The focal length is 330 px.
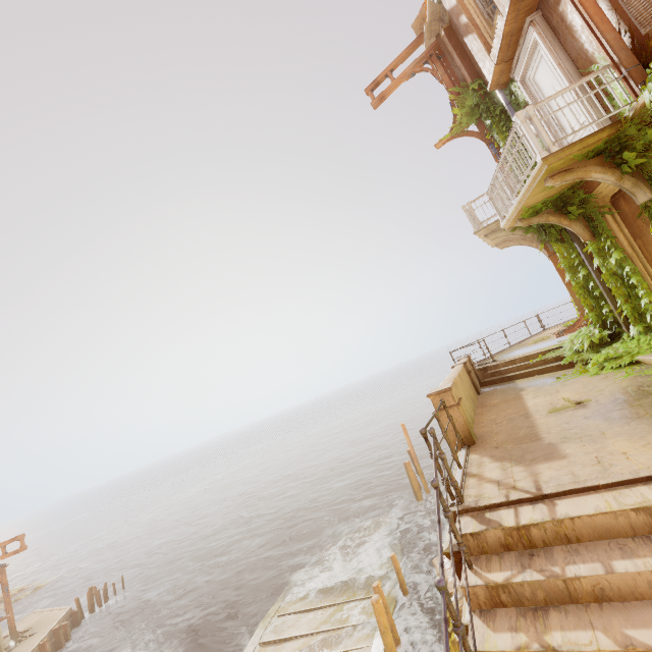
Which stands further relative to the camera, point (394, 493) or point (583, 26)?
point (394, 493)

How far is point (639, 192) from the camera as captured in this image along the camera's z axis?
624cm

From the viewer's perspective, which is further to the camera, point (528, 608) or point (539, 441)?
point (539, 441)

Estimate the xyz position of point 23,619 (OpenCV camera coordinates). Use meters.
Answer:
(-24.28, 23.62, 26.20)

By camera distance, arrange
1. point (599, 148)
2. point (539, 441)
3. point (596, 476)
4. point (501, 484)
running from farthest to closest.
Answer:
point (599, 148) → point (539, 441) → point (501, 484) → point (596, 476)

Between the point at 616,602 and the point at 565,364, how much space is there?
829cm

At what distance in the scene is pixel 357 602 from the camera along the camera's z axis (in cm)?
1502

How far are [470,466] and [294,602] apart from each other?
56.4ft

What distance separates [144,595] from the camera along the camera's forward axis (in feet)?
92.1

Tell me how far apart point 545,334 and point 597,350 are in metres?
8.40

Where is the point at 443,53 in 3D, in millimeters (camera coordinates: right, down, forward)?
(4498, -10417, 12461)

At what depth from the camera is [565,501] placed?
142 inches

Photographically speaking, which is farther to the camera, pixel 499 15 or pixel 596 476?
pixel 499 15

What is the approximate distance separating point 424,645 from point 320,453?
1957 inches

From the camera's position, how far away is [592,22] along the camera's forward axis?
595 cm

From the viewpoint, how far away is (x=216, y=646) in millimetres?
17500

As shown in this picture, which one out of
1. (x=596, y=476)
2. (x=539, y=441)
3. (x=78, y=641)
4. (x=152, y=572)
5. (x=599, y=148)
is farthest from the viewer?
(x=152, y=572)

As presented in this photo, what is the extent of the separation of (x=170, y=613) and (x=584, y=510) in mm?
30216

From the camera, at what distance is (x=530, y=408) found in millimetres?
7344

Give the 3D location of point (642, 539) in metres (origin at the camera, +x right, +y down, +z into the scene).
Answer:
(2.95, 1.99, 3.04)

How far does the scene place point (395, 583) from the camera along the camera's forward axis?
15391 mm

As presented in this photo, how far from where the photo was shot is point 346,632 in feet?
43.6

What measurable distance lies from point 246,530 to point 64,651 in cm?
1543
